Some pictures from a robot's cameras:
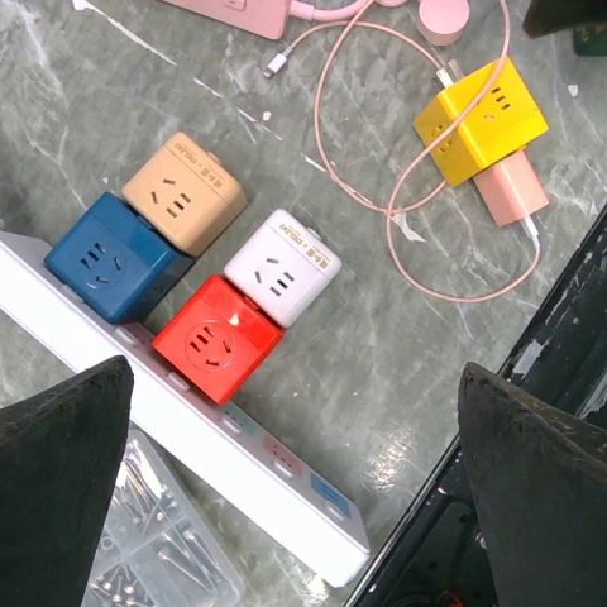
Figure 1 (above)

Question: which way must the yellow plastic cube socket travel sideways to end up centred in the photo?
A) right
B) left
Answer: B

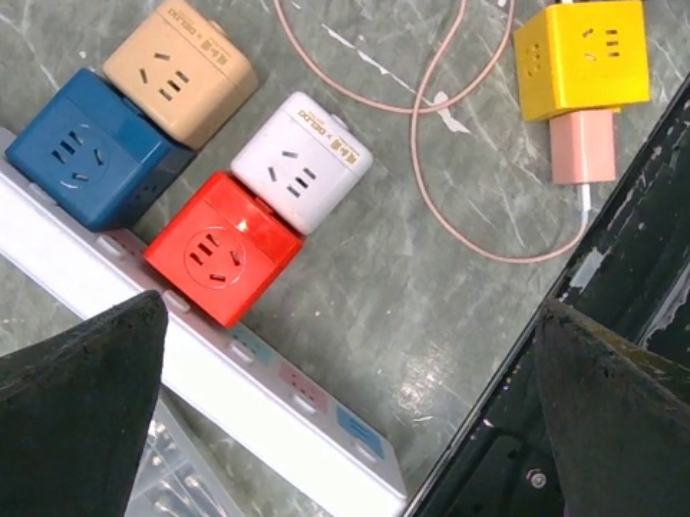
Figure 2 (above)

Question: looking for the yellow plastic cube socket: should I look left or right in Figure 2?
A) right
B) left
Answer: A

